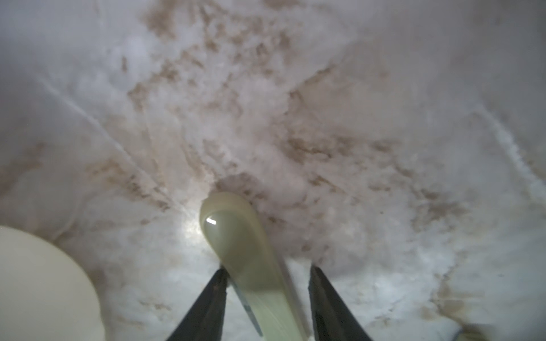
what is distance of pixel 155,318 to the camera About 4.1 in from the camera.
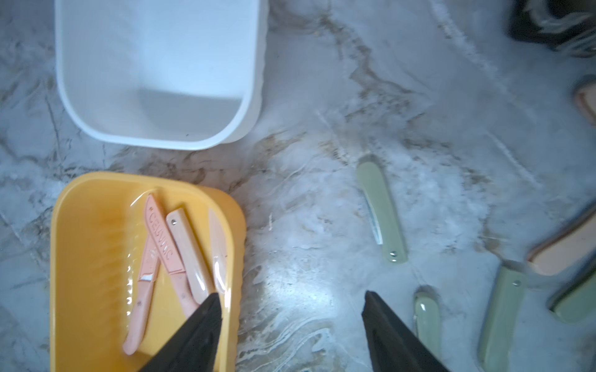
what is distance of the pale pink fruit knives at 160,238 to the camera About 8.9 in from the camera.
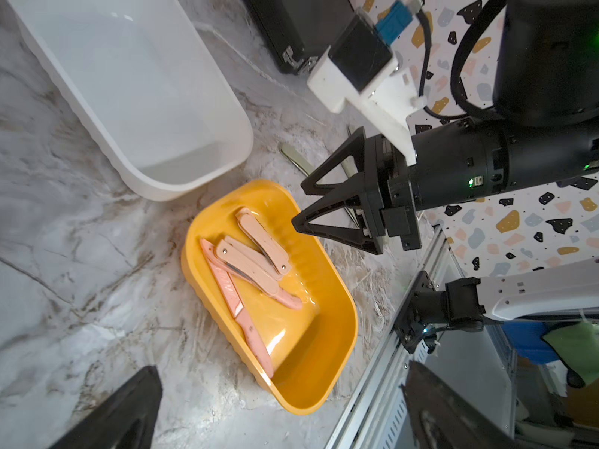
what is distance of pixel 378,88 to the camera About 6.6 in from the camera.
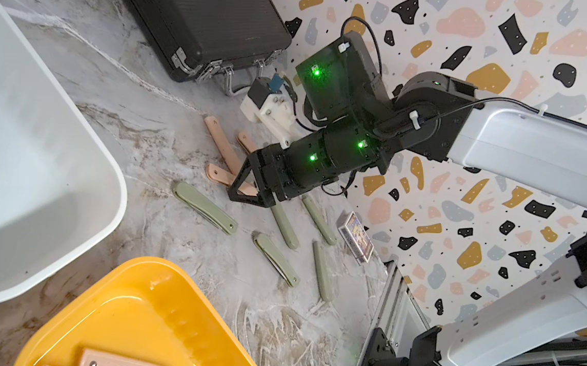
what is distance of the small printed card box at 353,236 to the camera About 27.1 in from the camera.
